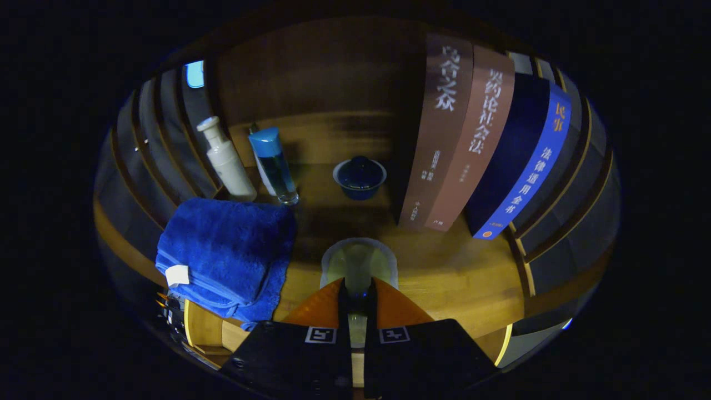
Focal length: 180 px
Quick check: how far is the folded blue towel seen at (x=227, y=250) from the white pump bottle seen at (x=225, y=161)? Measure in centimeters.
The distance is about 15.0 centimeters.
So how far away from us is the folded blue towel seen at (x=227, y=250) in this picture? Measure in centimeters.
The depth is 14.7 centimeters.
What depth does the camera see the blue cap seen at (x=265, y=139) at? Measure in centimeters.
Estimated at 17.4 centimeters.
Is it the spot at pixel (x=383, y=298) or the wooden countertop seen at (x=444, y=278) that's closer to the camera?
The spot at pixel (x=383, y=298) is closest.
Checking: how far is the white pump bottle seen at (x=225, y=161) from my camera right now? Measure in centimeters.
That's 20.3 centimeters.
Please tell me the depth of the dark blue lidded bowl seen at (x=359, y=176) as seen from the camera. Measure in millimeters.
Estimated at 243 millimeters.
